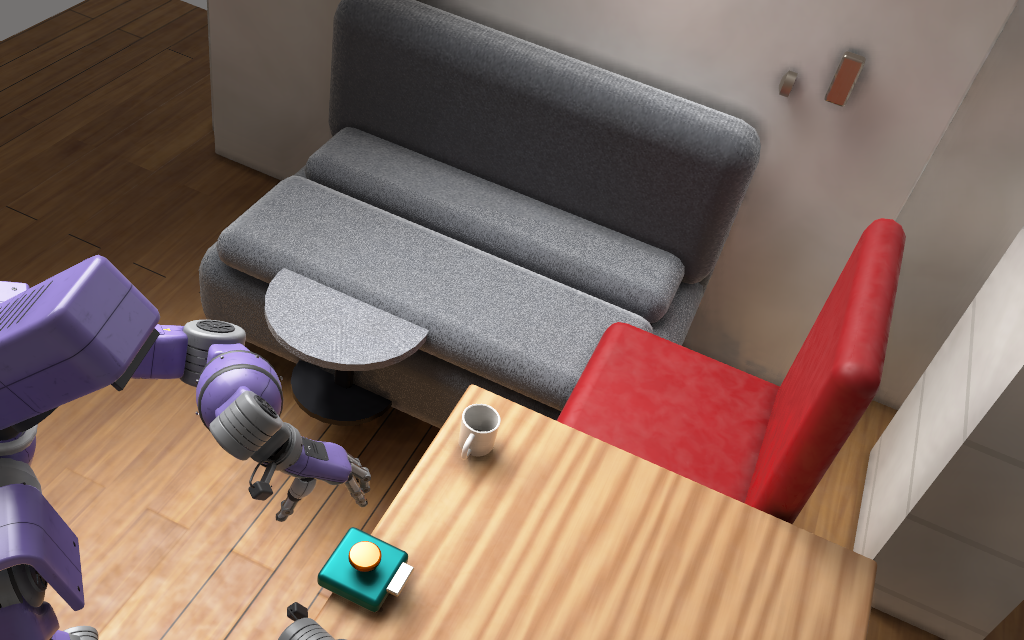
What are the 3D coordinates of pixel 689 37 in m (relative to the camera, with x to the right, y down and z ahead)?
(0.499, -0.794, 2.695)

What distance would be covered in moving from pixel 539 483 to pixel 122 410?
1.458 metres

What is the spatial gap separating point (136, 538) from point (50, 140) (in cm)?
183.2

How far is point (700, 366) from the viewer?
2468mm

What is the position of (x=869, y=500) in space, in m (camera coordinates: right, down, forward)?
(1.082, 0.546, 2.902)

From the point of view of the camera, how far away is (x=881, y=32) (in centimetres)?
248.7

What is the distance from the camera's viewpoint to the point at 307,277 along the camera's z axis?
2556 mm

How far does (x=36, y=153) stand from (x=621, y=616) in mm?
2890

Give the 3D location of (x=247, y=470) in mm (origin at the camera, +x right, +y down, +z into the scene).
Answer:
(-739, 421, 2681)

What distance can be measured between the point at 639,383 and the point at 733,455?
0.288 metres

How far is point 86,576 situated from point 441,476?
1100mm

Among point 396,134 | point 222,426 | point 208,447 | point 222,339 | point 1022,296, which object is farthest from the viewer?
point 396,134

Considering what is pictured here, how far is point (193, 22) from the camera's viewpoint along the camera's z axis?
4.394m

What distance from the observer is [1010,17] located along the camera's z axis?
2467 millimetres

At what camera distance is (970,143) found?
8.838ft

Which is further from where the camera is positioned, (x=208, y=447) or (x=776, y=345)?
(x=776, y=345)

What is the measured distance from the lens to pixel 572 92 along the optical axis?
2.717m

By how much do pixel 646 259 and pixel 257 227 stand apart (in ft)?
3.668

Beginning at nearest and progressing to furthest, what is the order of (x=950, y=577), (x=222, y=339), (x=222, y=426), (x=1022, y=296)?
(x=222, y=426), (x=222, y=339), (x=1022, y=296), (x=950, y=577)

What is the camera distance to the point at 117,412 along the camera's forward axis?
274.7 centimetres

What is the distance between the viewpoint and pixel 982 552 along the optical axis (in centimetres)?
243.8

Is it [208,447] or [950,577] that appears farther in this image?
[208,447]

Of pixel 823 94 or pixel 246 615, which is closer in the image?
pixel 246 615
